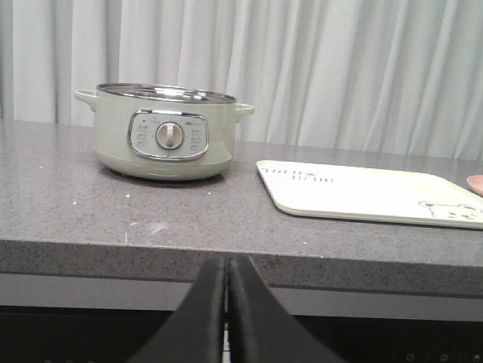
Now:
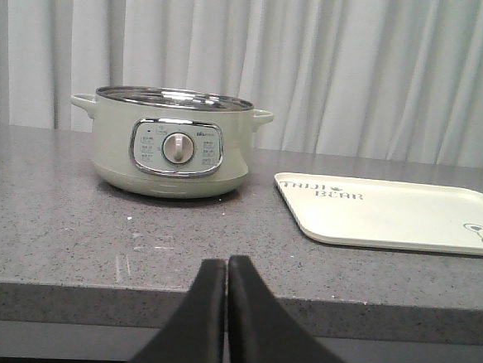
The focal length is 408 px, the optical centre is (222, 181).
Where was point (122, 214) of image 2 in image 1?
[121, 192]
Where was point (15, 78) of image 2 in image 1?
[19, 76]
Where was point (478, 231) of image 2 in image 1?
[430, 207]
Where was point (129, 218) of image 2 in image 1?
[127, 195]
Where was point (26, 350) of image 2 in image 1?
[44, 299]
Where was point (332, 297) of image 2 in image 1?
[295, 253]
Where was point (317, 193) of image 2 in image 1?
[293, 177]
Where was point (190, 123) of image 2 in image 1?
[180, 113]
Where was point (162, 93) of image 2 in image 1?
[155, 89]
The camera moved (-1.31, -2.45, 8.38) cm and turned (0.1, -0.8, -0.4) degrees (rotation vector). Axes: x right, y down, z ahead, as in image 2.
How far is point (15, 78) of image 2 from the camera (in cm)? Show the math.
Same point in image 1: (19, 76)
Lens distortion: small
Corrected for the turn = (19, 76) rotated by (-0.1, 0.8, 0.4) degrees = (27, 76)
Shift in x = 27 - 15 = 12 px
Pixels from centre = 27 - 222 = -195 px
Depth = (focal length * move right - pixels from centre * move ahead) / shift = (408 * (-1.31) - (-195) * 8.38) / 12 = (-534.48 - (-1634.1)) / 12 = 1099.62 / 12 = 91.6 cm
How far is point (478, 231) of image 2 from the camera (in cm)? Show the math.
Same point in image 1: (430, 207)
Lens distortion: small
Corrected for the turn = (430, 207) rotated by (-0.1, 0.8, 0.4) degrees = (437, 209)
Shift in x = 437 - 478 = -41 px
Pixels from centre = 437 - 222 = 215 px
Depth = (focal length * move right - pixels from centre * move ahead) / shift = (408 * (-1.31) - 215 * 8.38) / (-41) = (-534.48 - 1801.7) / (-41) = -2336.18 / (-41) = 57.0 cm
